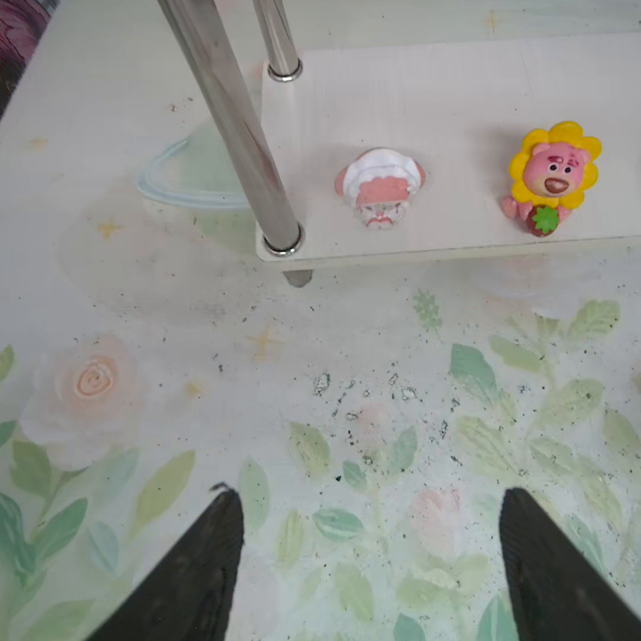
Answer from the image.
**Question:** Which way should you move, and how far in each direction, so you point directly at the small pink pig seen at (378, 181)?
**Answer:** right 5 mm / up 32 mm

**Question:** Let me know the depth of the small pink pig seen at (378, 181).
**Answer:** 247 mm

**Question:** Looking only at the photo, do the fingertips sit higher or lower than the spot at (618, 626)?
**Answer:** higher

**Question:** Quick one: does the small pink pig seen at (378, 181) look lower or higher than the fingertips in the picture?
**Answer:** higher

